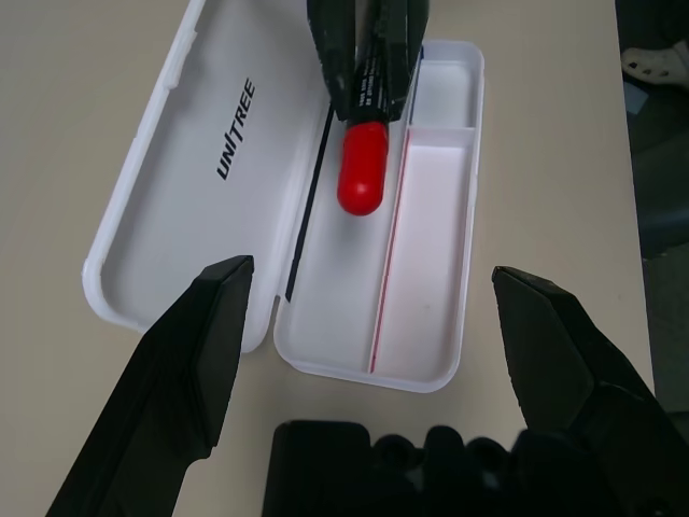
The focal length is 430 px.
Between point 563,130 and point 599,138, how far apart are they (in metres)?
0.018

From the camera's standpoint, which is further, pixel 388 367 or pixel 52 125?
pixel 52 125

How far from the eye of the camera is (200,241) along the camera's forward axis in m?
0.182

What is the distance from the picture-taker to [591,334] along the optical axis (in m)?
0.085

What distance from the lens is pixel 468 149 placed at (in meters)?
0.230

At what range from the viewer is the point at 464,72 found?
9.93 inches

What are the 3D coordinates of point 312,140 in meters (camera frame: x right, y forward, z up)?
(-0.018, 0.243, 0.069)

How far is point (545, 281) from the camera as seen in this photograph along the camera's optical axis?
0.346 ft

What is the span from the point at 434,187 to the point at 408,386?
0.103 m

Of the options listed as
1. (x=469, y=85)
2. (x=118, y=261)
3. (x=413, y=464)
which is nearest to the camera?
(x=413, y=464)

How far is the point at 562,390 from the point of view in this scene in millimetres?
85

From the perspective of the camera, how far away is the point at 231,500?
187 mm

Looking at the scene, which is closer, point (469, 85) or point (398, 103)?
point (398, 103)

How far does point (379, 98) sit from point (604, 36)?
0.560 feet

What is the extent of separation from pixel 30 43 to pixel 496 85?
1.192ft

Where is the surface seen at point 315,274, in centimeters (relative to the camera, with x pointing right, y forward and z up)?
(-1.4, 22.0, -0.7)

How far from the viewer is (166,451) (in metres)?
0.077

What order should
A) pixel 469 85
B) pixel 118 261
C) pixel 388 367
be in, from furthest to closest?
pixel 469 85, pixel 388 367, pixel 118 261

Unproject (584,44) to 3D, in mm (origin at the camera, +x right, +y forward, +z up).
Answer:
(140, 246, 126)

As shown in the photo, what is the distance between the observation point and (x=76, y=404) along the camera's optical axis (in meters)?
0.216

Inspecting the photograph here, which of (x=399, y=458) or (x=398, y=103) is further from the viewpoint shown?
(x=398, y=103)

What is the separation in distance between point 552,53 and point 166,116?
8.63 inches
